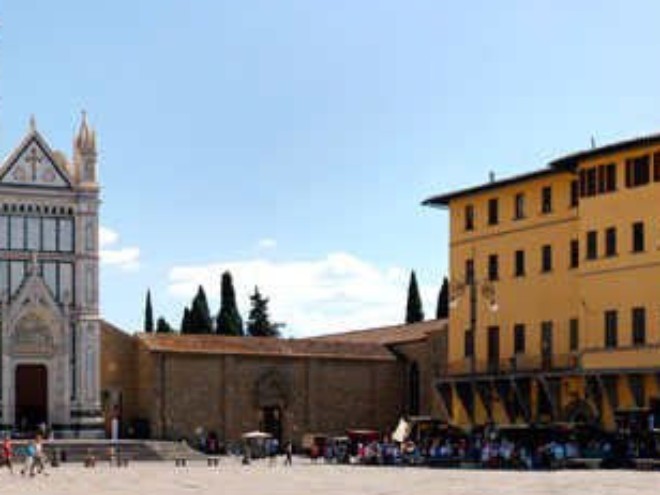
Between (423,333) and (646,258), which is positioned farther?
(423,333)

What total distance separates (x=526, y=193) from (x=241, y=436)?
1634 centimetres

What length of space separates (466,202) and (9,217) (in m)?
18.5

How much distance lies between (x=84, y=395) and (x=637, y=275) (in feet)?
74.7

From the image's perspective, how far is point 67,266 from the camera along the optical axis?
6262 cm

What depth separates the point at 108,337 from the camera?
6505cm

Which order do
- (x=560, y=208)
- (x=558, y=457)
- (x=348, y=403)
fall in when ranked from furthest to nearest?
(x=348, y=403)
(x=560, y=208)
(x=558, y=457)

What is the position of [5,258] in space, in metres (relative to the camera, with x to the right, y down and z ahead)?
(-13.12, 0.44, 61.88)

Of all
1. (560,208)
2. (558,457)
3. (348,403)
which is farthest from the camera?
(348,403)

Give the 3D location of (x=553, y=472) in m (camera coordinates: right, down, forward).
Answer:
(6.50, 6.53, 44.48)

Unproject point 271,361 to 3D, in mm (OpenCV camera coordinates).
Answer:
(-2558, 4932, 66482)

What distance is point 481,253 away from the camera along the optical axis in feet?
200

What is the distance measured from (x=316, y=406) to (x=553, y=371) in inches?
598

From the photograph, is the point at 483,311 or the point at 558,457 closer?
the point at 558,457

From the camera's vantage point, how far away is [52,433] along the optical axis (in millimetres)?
60954

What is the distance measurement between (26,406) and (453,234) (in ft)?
61.1

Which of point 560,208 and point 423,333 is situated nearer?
point 560,208

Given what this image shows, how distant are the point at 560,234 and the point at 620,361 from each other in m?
6.16

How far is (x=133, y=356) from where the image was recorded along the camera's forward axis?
6554 cm

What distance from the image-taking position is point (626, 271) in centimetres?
5316

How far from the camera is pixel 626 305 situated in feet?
174

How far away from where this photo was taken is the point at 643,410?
172 feet

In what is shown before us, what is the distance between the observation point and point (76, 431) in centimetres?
6116
